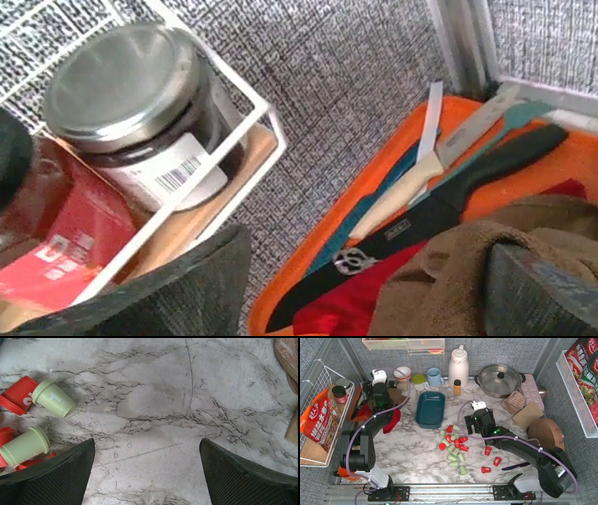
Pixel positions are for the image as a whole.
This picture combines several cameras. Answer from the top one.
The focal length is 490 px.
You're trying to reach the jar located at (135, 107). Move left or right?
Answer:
It's left for the jar located at (135, 107).
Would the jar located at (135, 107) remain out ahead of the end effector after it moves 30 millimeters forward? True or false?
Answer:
True
